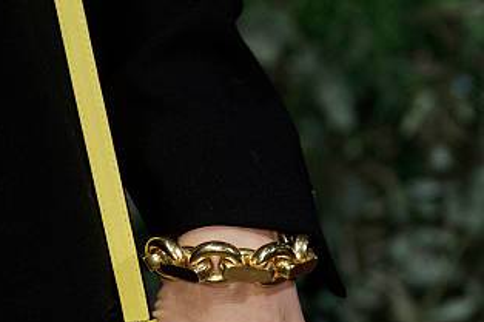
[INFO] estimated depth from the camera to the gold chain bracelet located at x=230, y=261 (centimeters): 126
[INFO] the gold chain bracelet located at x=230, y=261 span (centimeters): 8
